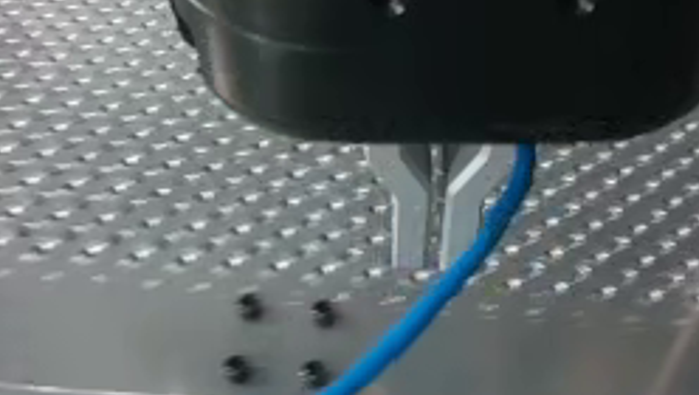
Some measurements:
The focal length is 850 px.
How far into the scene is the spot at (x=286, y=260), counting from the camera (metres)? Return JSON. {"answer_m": 0.367}
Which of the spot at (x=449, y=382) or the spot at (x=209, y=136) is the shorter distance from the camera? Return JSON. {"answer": "spot at (x=449, y=382)"}
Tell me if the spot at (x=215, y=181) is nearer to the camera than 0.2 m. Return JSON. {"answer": false}
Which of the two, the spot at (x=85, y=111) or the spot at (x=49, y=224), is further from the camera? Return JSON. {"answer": "spot at (x=85, y=111)"}
